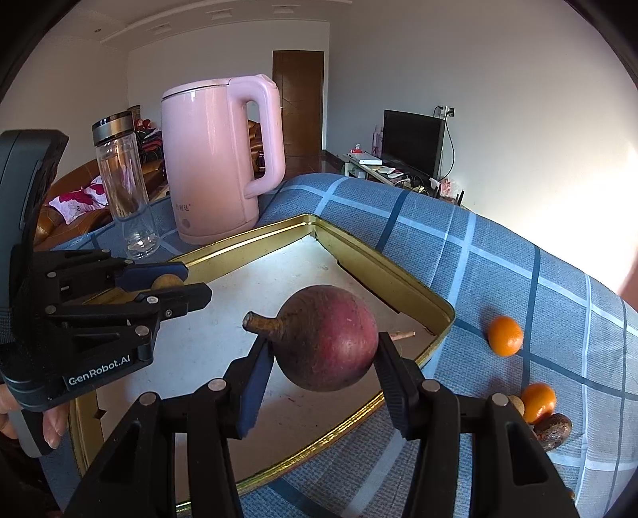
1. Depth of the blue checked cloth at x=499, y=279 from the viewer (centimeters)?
Around 23.3 cm
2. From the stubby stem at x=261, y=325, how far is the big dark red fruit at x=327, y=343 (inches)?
Around 1.0 in
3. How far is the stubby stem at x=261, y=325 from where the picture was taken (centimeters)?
Around 9.2 cm
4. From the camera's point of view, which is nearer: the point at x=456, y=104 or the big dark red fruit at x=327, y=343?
The big dark red fruit at x=327, y=343
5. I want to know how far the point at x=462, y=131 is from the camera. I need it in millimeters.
Around 1226 mm
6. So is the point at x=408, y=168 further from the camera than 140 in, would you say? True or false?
False
